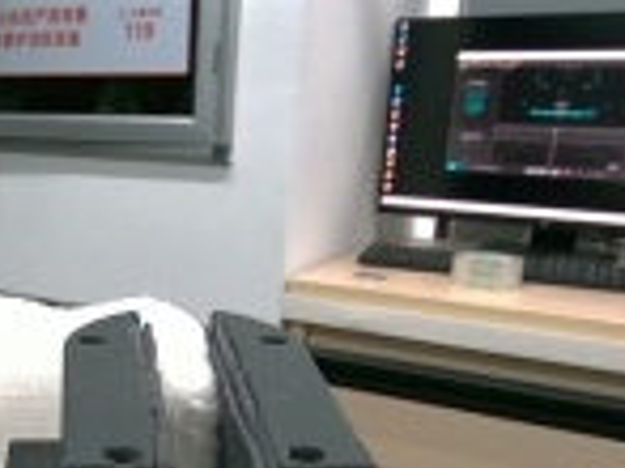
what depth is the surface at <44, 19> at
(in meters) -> 1.588 m
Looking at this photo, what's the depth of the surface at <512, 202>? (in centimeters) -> 179.5 cm
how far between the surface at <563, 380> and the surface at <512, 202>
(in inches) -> 19.9 in
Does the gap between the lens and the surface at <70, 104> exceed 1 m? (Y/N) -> Y
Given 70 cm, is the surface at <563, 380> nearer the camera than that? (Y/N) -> N
